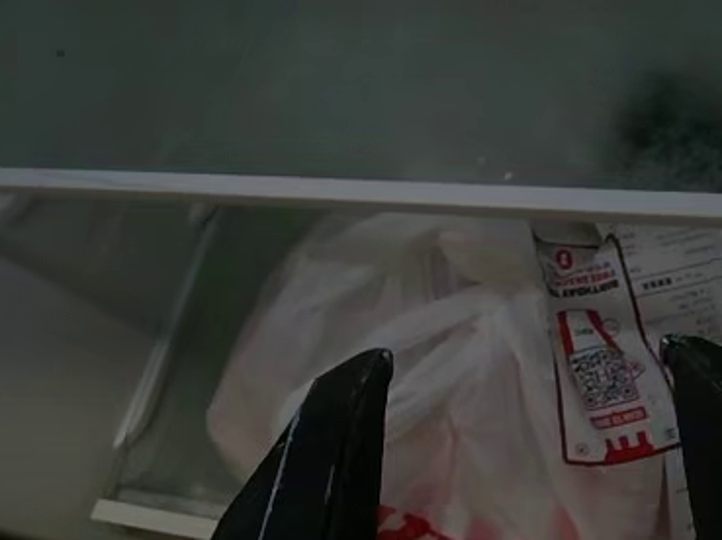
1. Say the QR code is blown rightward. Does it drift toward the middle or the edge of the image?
The edge.
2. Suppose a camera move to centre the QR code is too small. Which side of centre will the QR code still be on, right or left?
Right.
